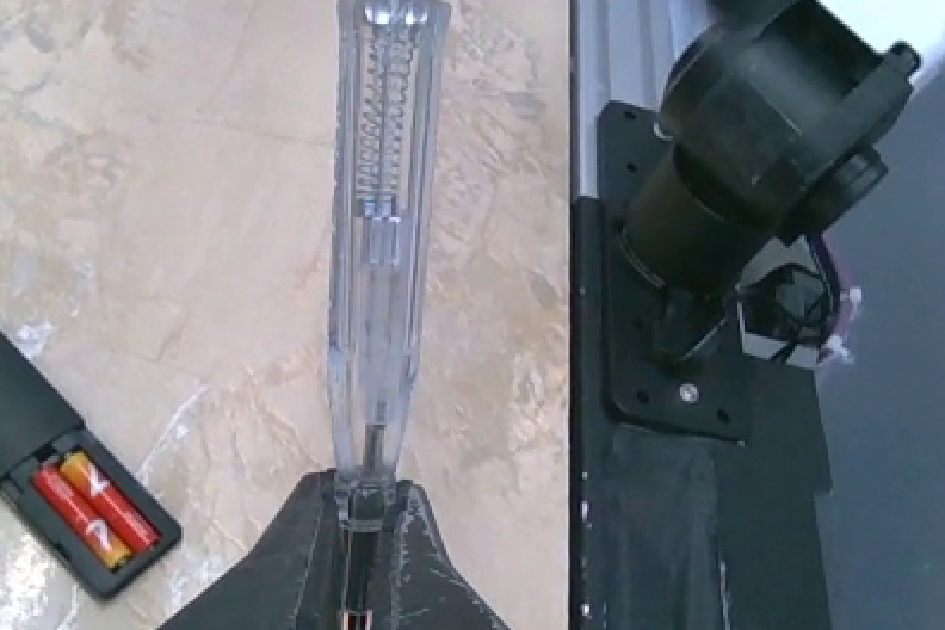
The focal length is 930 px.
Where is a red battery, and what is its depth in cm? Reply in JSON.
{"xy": [79, 468], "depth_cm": 32.7}
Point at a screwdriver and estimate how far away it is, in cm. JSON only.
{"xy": [392, 27], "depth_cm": 10.6}
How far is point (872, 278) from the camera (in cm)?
51.4
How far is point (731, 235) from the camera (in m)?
0.41
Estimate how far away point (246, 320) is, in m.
0.39
